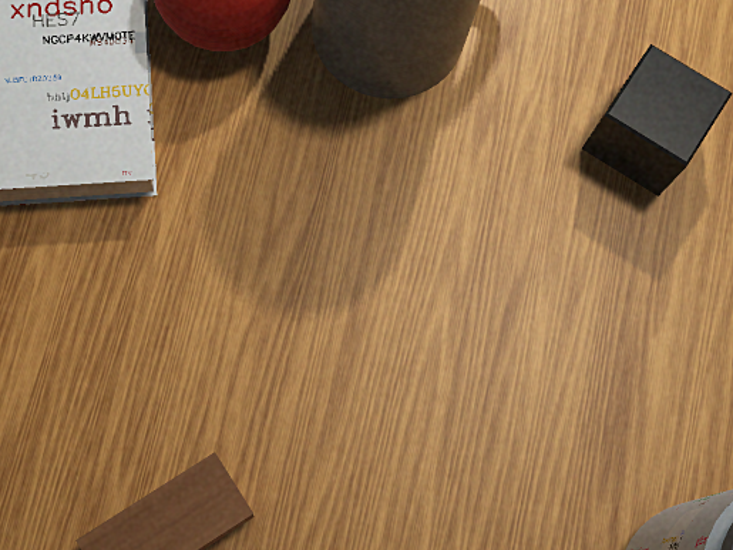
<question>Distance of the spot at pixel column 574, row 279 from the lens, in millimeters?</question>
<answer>611 millimetres</answer>
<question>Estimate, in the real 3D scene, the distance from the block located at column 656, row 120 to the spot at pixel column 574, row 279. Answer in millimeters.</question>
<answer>85 millimetres</answer>
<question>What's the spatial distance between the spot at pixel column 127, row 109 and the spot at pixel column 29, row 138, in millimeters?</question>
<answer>49 millimetres</answer>
